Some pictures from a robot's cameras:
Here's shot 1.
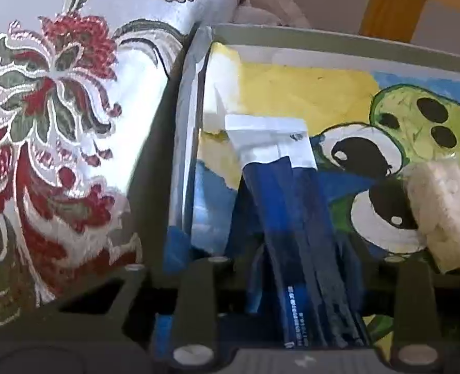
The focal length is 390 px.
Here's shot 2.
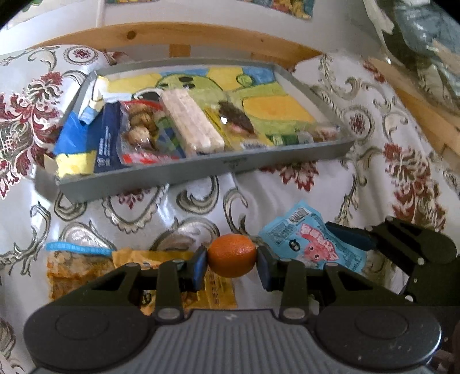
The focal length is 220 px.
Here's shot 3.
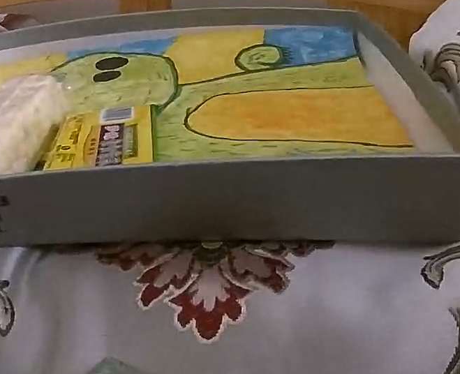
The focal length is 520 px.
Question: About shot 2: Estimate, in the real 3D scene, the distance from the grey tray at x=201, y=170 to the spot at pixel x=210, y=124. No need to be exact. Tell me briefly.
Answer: My estimate is 2 inches.

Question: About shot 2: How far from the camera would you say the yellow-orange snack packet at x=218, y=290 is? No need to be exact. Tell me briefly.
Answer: 7 inches.

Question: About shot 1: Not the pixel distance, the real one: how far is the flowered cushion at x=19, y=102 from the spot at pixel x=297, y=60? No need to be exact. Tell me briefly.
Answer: approx 7 inches

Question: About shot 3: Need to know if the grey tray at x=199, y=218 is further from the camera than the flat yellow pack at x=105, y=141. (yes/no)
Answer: no

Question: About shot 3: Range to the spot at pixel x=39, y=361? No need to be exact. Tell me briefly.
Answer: Looks like 7 inches.

